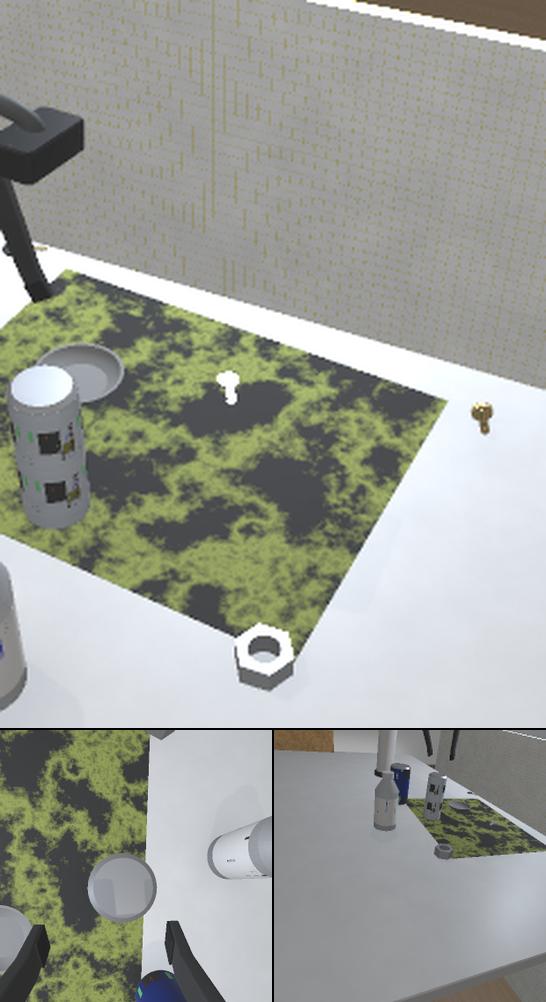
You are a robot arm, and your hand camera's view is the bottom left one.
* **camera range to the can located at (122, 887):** 17.8cm
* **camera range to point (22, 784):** 30.1cm
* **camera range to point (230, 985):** 32.8cm
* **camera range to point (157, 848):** 32.5cm
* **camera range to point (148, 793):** 32.8cm
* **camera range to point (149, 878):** 18.2cm
